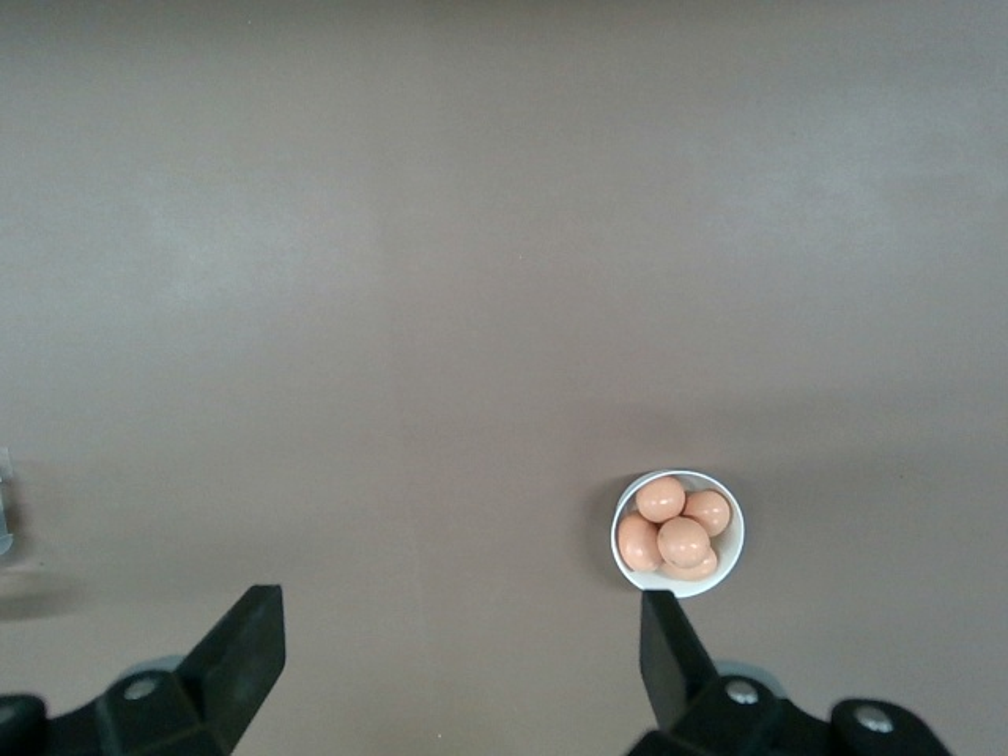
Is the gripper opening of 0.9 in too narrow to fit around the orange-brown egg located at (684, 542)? Yes
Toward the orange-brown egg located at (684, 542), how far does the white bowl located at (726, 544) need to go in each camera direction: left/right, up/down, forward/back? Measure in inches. Left by 1.9 in; up by 0.4 in; back by 1.3 in
